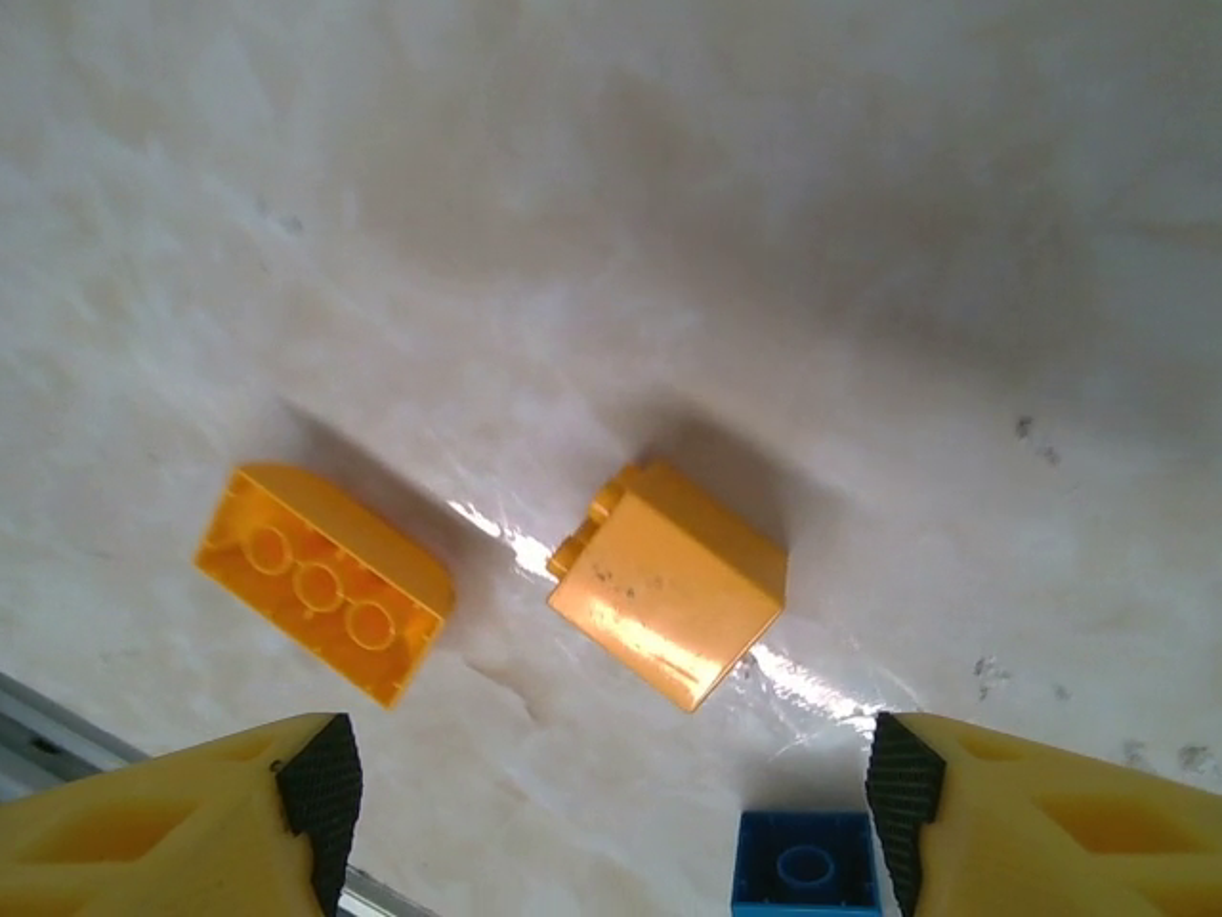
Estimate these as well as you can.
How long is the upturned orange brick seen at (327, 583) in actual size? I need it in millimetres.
63 mm

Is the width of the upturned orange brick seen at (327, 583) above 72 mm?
no

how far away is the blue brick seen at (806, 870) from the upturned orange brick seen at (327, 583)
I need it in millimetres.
131 mm

